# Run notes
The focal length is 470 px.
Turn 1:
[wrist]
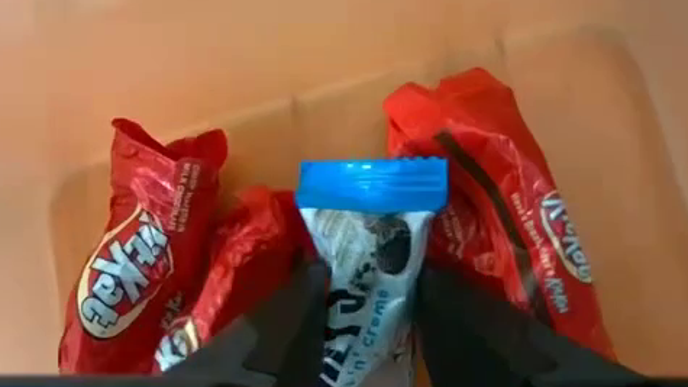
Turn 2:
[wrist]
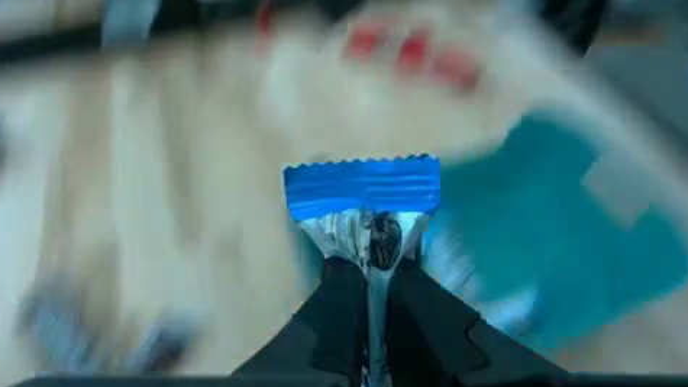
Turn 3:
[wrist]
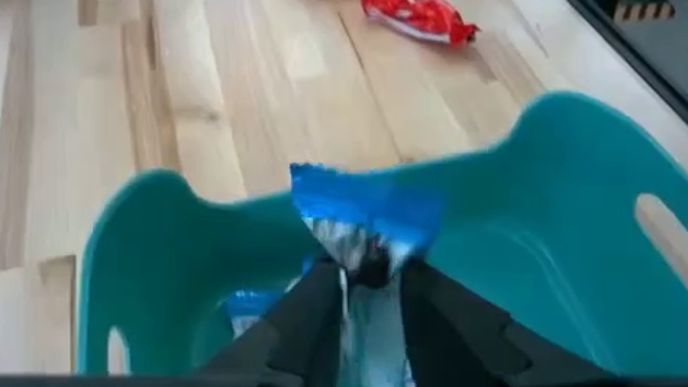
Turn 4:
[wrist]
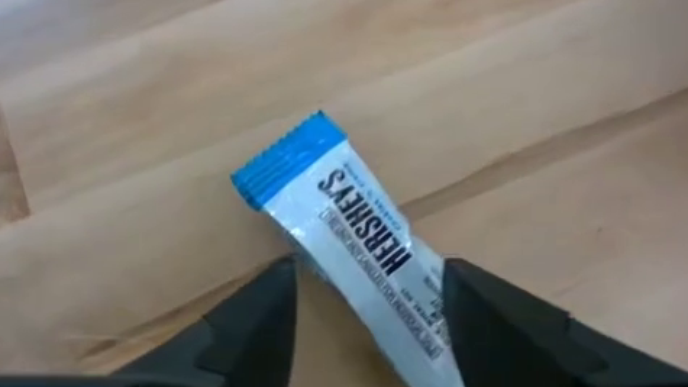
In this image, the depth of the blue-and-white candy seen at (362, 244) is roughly 4.8 inches.
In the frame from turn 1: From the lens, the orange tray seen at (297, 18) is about 5.0 inches away.
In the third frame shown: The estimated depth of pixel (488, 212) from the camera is 9.2 inches.
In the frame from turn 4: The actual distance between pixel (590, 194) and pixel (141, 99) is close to 5.3 inches.
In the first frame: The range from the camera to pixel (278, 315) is 3.0 inches.
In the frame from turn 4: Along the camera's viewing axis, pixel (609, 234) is 5.3 inches out.
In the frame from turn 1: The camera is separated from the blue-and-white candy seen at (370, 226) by 3.7 inches.
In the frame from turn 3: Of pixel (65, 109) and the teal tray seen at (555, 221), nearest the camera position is the teal tray seen at (555, 221).
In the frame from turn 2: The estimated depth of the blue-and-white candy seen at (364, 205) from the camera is 4.0 inches.
